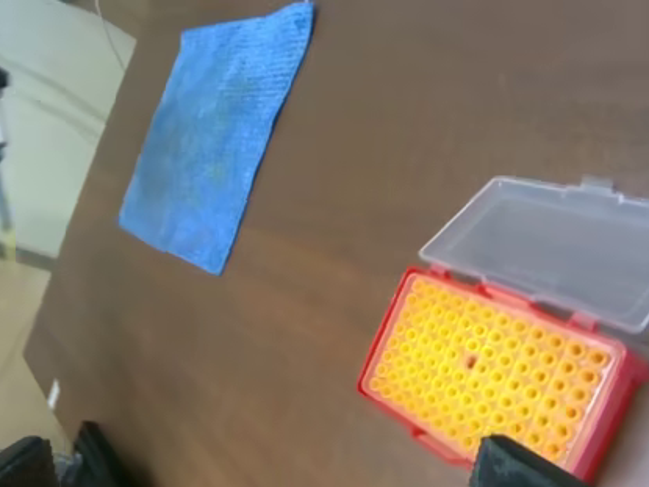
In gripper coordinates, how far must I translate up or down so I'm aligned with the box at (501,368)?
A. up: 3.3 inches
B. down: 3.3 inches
B. down: 3.3 inches
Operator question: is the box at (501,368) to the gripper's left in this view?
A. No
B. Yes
A. No
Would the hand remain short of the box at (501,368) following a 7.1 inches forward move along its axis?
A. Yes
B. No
B. No
